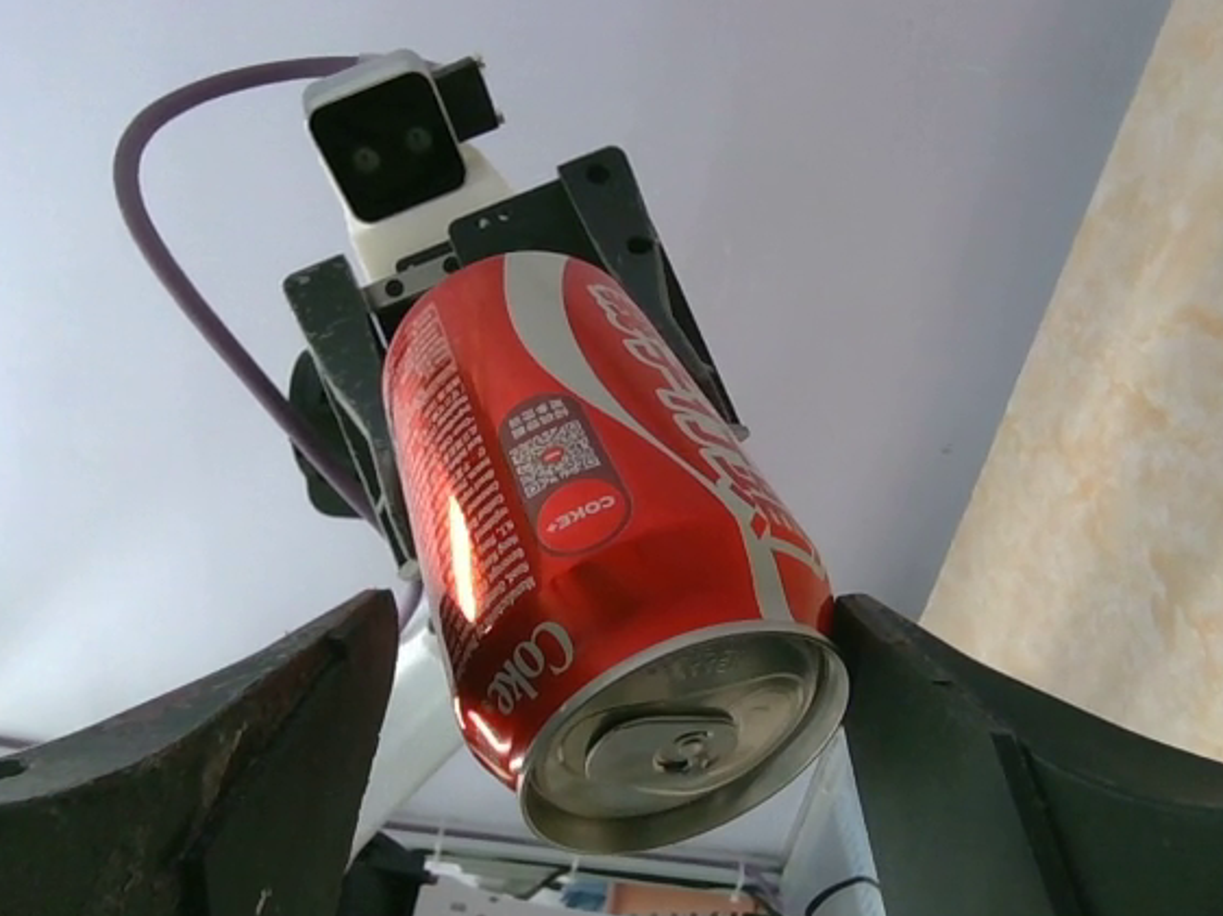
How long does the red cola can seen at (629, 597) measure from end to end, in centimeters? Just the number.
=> 11.4
